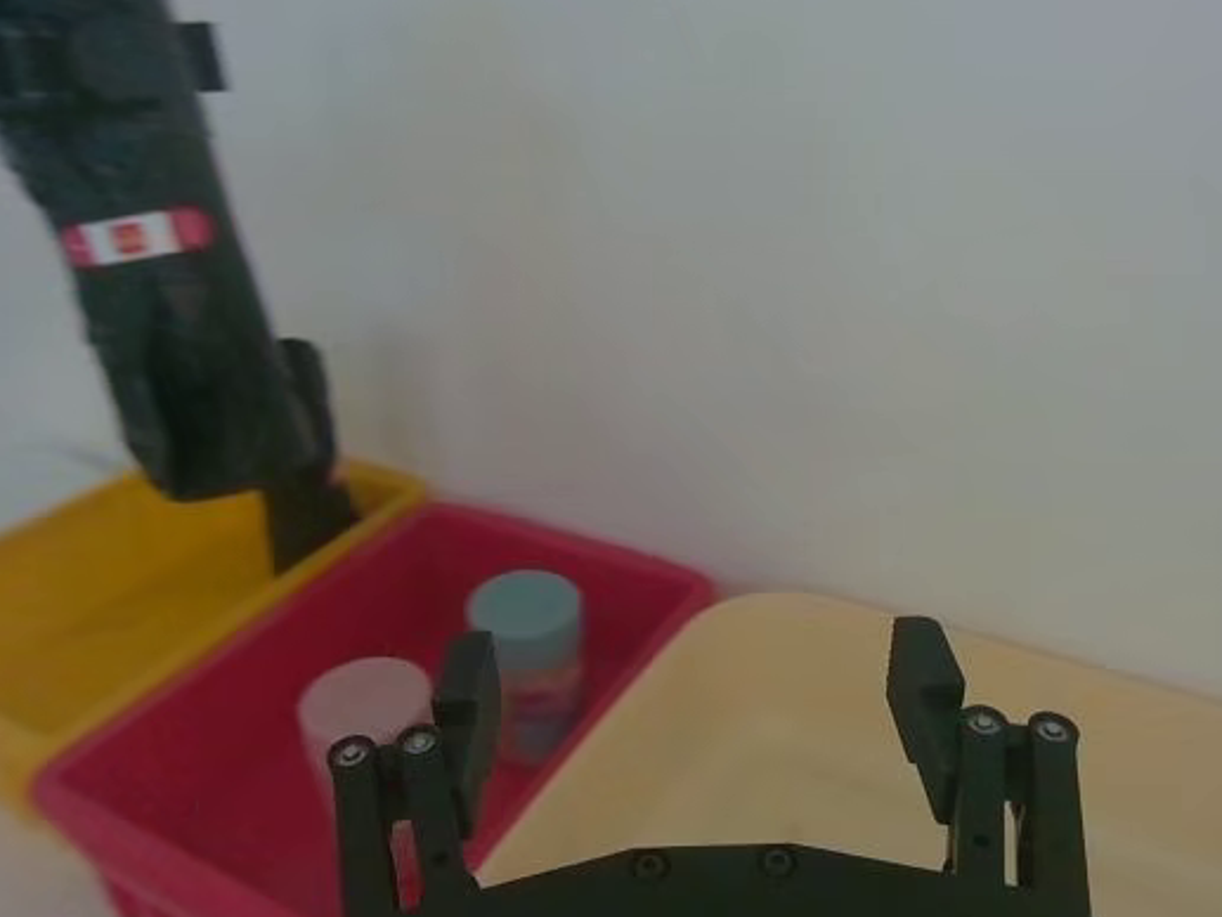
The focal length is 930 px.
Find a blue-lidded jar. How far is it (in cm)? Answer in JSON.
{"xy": [528, 610], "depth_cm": 40.7}
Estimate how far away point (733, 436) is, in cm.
43.5
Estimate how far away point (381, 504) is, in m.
0.542
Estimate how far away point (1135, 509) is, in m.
0.354
